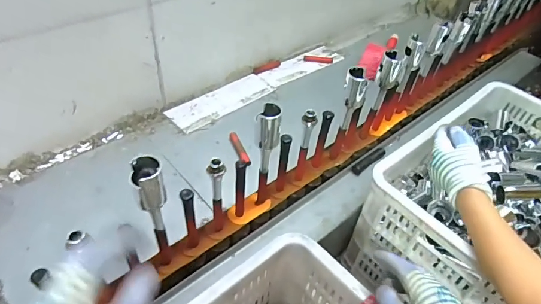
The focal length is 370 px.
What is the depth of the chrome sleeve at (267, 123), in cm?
57.9
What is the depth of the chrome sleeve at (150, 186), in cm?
47.5
